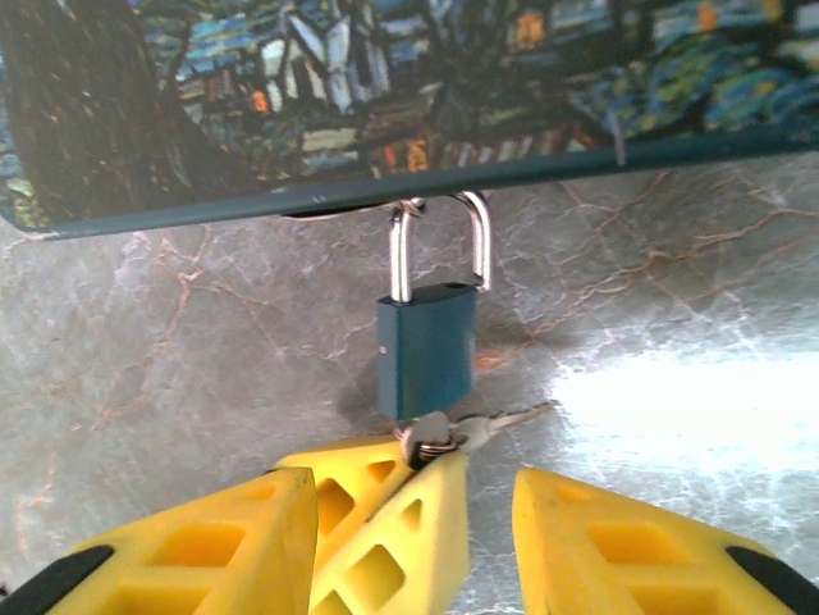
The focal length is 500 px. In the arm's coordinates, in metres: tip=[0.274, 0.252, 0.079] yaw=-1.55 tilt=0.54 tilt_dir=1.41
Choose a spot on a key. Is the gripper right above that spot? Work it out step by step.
Key: pixel (429, 437)
Where the gripper would land: (524, 360)
Offset right in the image ≈ -0.007 m
Offset up in the image ≈ -0.002 m
Image right, in the arm's axes = (cos(yaw), sin(yaw)) = (cos(-1.55), sin(-1.55)) = (0.021, -1.000)
Image up, in the arm's axes = (-sin(yaw), cos(yaw)) = (1.000, 0.021)
Move = offset right × image right + offset up × image up = -0.007 × (0.021, -1.000) + (-0.002) × (1.000, 0.021) = (-0.002, 0.007) m
New position = tip + move = (0.274, 0.252) + (-0.002, 0.007) = (0.272, 0.259) m
Distance to move = √((-0.002)² + 0.007²) = 0.007 m
Lined up (within 0.02 m)? 0.007 < 0.02, so yes
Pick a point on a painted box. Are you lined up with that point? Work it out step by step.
Painted box: pixel (321, 90)
Where the gripper would land: (524, 360)
Offset right in the image ≈ -0.008 m
Offset up in the image ≈ 0.068 m
Image right, in the arm's axes = (cos(yaw), sin(yaw)) = (cos(-1.55), sin(-1.55)) = (0.021, -1.000)
Image up, in the arm's axes = (-sin(yaw), cos(yaw)) = (1.000, 0.021)
Move = offset right × image right + offset up × image up = -0.008 × (0.021, -1.000) + 0.068 × (1.000, 0.021) = (0.068, 0.009) m
New position = tip + move = (0.274, 0.252) + (0.068, 0.009) = (0.342, 0.261) m
Distance to move = √(0.068² + 0.009²) = 0.069 m
Lined up (within 0.02 m)? 0.069 ≥ 0.02, so no
